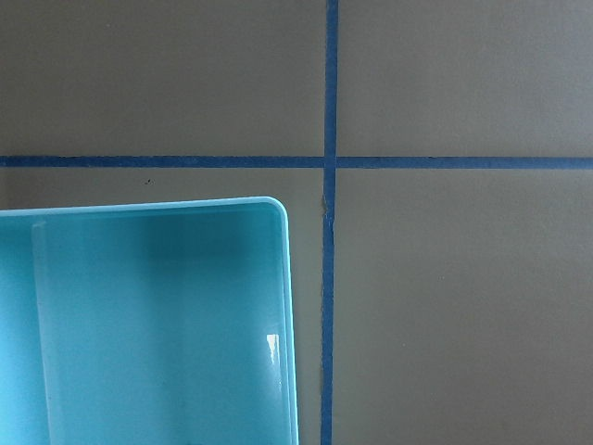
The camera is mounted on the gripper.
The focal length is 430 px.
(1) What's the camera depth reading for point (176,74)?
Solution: 37.7 centimeters.
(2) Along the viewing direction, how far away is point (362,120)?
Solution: 37.8 centimeters.
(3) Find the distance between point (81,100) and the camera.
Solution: 37.9 centimeters.
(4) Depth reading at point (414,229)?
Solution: 38.3 centimeters.
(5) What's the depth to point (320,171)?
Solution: 38.1 centimeters.
